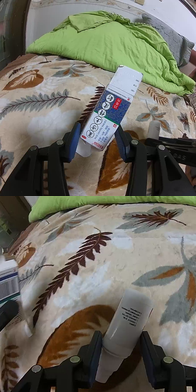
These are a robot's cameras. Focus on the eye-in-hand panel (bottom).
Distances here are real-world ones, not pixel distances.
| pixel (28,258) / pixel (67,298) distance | 0.25 metres |
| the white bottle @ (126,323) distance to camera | 0.10 metres |
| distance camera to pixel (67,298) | 0.20 metres |
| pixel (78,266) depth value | 0.24 metres |
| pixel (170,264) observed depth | 0.17 metres |
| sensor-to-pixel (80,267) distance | 0.23 metres |
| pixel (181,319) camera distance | 0.12 metres |
